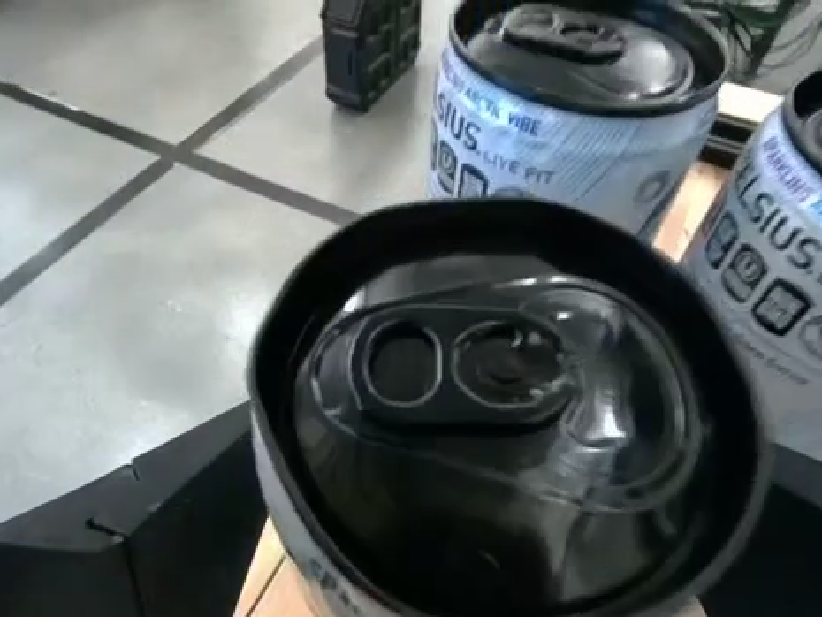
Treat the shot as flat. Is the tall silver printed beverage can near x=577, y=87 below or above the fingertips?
above
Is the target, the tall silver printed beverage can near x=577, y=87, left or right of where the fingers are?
right
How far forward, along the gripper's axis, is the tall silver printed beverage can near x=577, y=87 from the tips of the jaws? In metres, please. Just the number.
0.015
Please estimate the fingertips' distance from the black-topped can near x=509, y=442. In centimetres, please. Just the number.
4.1
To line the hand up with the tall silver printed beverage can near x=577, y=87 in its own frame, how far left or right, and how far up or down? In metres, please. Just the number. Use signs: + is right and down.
0.019, -0.060
